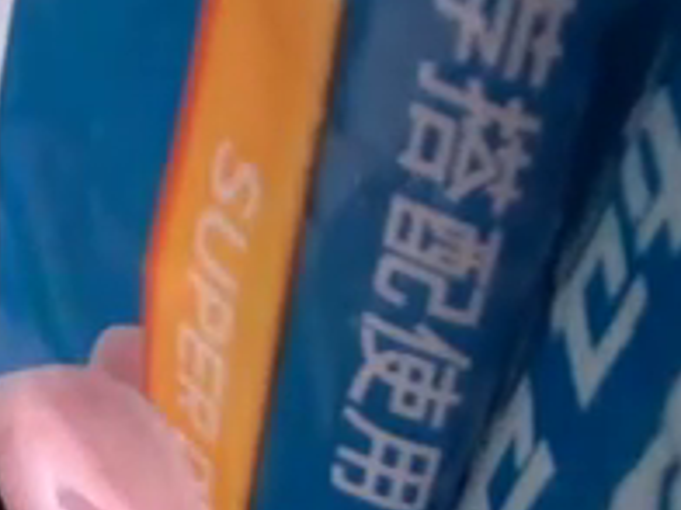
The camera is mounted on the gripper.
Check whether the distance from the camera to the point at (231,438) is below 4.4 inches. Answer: yes
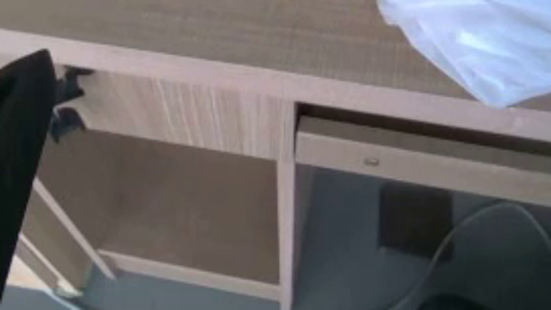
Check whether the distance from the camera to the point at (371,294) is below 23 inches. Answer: no
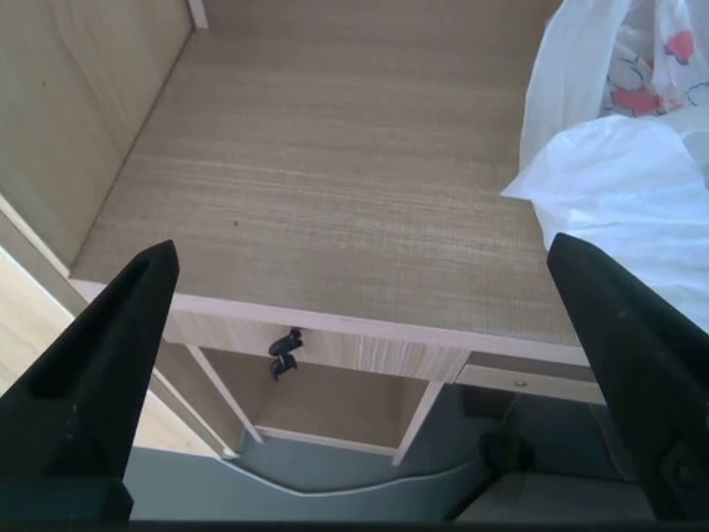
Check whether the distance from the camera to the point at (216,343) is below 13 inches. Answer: no
